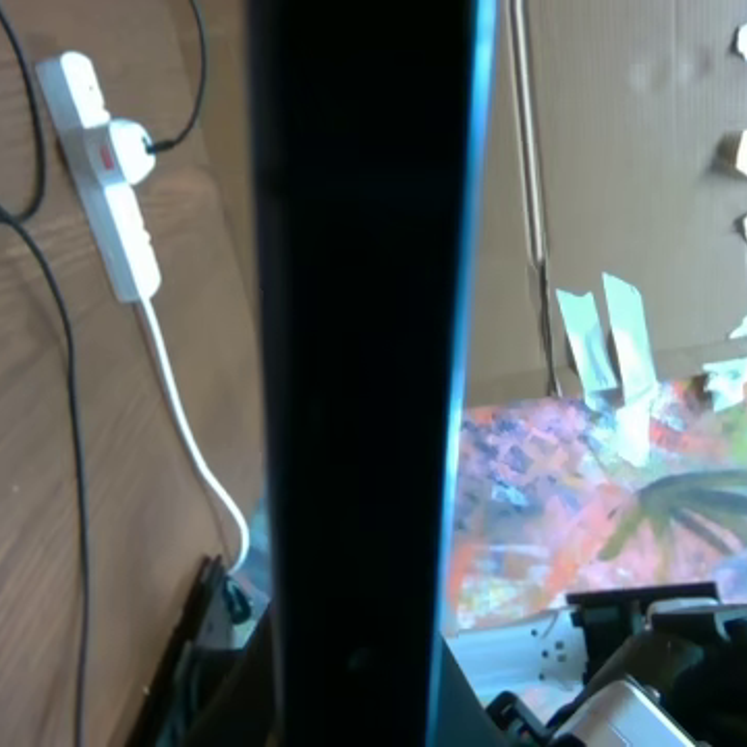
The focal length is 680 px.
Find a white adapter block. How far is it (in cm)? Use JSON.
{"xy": [102, 142], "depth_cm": 53.1}
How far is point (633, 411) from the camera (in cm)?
104.6
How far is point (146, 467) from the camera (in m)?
0.60
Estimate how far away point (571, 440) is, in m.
1.08
